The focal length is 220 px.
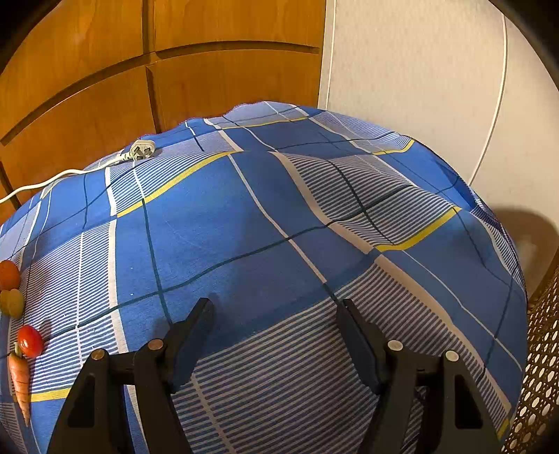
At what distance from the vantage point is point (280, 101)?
16.67 inches

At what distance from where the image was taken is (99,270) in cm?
12.8

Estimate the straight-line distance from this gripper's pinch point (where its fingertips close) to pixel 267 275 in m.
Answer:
0.019

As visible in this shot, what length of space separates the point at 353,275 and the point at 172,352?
0.368 ft

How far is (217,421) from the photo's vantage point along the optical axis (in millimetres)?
74

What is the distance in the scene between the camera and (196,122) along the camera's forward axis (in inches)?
13.41

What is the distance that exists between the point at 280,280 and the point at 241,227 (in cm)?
5.3

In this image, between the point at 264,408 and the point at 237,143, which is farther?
the point at 237,143

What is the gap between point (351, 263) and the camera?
5.44 inches

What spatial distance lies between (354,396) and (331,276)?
0.250 ft

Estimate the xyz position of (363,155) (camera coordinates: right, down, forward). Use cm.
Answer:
(12.4, -12.4, 26.6)

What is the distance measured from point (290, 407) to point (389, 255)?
111 mm

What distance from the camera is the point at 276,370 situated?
9.6cm

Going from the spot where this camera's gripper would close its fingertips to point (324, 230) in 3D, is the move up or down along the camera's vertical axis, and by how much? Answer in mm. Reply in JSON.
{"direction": "up", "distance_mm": 47}

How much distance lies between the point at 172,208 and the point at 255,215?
77mm

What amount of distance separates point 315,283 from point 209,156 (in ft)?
0.492

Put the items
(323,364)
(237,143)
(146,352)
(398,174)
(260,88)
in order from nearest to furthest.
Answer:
1. (146,352)
2. (323,364)
3. (398,174)
4. (237,143)
5. (260,88)

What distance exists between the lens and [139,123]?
29.3 cm

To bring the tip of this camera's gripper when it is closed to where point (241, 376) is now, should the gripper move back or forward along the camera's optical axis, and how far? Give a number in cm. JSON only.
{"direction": "back", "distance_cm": 3.7}

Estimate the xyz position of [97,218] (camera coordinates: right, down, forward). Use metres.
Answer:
(-0.189, -0.028, 0.170)

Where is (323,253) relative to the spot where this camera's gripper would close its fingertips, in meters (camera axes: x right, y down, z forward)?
(0.033, -0.030, 0.018)

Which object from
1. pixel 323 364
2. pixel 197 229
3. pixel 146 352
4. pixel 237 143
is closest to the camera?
pixel 146 352

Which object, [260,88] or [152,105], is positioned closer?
[152,105]

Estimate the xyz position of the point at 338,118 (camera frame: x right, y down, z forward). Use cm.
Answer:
(12.1, -23.8, 34.5)

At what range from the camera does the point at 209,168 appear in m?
0.184

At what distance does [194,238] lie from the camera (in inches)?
6.05

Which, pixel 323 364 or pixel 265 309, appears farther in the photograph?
pixel 265 309
